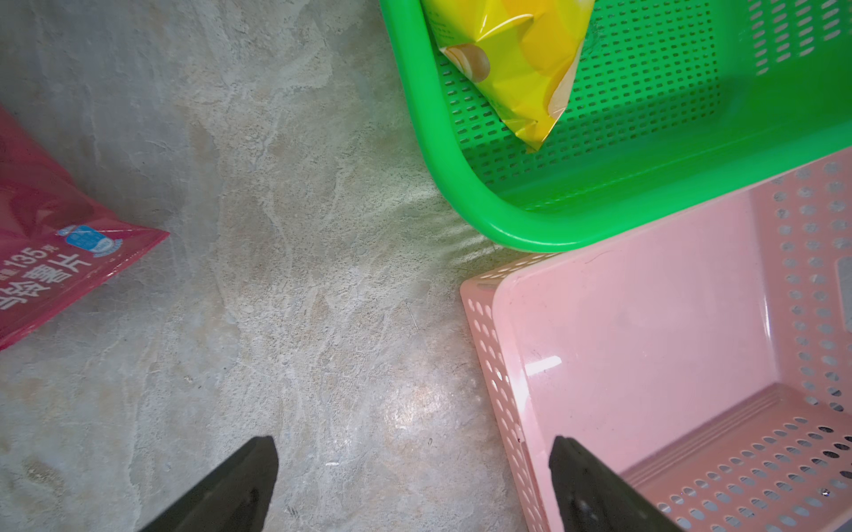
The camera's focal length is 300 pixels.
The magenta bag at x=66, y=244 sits 17 centimeters from the gripper's fingertips.
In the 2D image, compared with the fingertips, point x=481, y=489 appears lower.
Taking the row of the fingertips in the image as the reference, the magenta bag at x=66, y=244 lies above it.
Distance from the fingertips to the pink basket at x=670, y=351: 30 centimeters.
